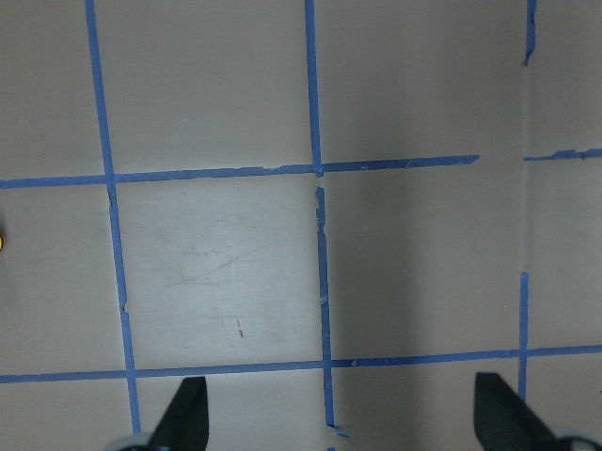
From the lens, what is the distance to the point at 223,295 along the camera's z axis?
52.2 cm

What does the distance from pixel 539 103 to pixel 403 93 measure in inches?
6.11

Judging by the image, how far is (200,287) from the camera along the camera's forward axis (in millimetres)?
521

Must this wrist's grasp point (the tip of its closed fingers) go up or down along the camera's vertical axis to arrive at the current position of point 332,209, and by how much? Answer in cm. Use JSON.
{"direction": "up", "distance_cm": 7.8}

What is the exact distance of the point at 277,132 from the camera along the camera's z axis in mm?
496

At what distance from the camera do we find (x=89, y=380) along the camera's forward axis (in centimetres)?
53.6

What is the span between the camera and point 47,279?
51.7 cm

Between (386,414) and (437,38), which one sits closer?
(437,38)

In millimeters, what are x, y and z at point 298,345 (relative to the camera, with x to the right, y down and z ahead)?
(-6, 144, 532)

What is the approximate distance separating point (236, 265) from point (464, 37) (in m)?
0.365

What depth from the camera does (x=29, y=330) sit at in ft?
1.726

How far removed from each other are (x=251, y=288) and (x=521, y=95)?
15.05 inches

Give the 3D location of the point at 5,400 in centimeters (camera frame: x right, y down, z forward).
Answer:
(-37.1, 21.6, 53.9)

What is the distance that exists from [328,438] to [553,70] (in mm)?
512

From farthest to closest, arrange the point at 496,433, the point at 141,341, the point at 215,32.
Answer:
1. the point at 141,341
2. the point at 215,32
3. the point at 496,433

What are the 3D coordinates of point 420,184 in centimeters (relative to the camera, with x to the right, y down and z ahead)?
(13.6, -5.0, 50.6)

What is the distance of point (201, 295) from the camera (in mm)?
522

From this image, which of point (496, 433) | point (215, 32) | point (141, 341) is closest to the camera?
point (496, 433)

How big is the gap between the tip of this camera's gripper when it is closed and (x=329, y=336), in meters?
0.379

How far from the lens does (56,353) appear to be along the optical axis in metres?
0.530

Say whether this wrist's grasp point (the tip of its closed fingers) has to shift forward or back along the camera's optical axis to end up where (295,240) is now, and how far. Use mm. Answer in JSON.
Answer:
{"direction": "forward", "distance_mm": 353}

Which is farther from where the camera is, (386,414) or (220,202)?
(386,414)

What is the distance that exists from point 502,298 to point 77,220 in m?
0.512

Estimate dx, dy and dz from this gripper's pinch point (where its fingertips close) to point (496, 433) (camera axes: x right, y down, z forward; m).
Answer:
(0.044, 0.003, -0.032)

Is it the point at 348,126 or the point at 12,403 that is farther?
the point at 12,403

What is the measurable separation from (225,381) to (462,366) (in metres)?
0.292

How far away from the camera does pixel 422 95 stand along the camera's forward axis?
0.492 meters
